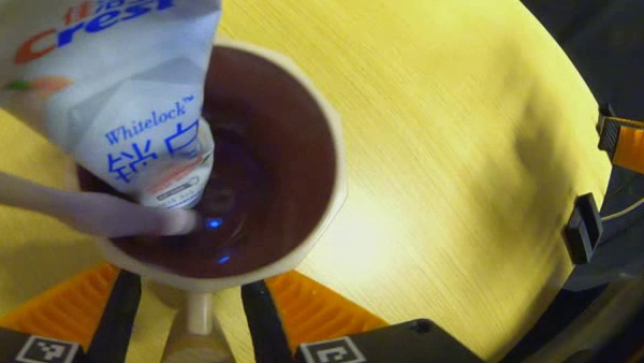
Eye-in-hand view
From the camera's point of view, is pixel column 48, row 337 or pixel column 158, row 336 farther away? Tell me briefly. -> Farther: pixel column 158, row 336
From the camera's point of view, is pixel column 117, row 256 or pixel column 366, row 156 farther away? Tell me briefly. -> Farther: pixel column 366, row 156
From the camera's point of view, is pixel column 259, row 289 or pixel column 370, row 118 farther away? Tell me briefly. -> Farther: pixel column 370, row 118
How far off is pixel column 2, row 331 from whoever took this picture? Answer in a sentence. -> I'd estimate 0.054 m.
